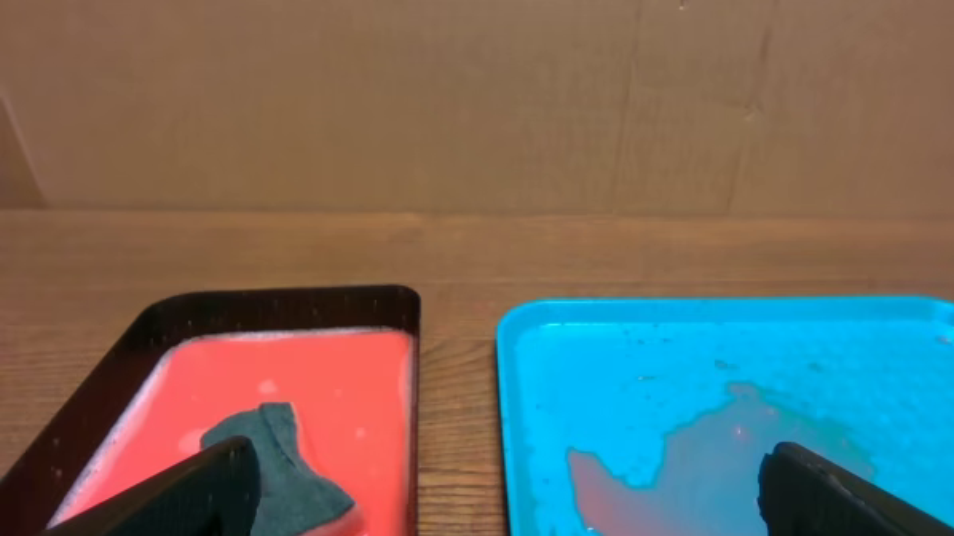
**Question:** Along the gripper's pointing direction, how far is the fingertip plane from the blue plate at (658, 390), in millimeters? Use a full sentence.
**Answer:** The axial distance from the jaws to the blue plate at (658, 390) is 216 mm.

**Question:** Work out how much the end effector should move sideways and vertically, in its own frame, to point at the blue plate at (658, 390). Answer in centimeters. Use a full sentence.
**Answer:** The sideways and vertical offset from the gripper's axis to the blue plate at (658, 390) is 10 cm to the right and 15 cm down.

